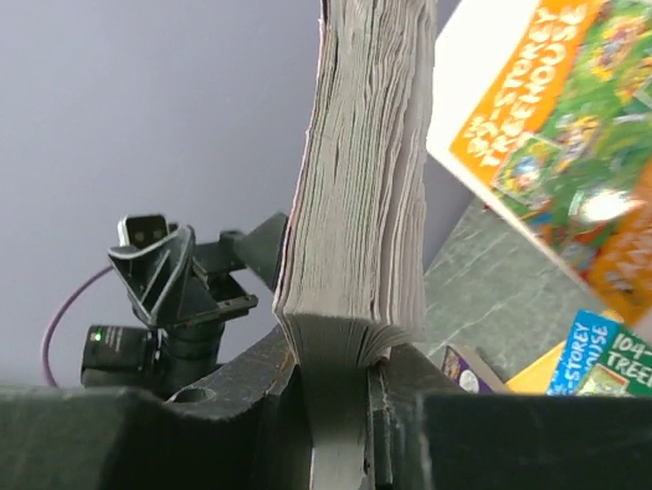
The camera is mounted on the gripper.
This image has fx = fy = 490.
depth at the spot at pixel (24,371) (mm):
803
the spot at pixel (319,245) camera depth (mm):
92
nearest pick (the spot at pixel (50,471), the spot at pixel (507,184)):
spot at pixel (50,471)
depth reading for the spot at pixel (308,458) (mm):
105
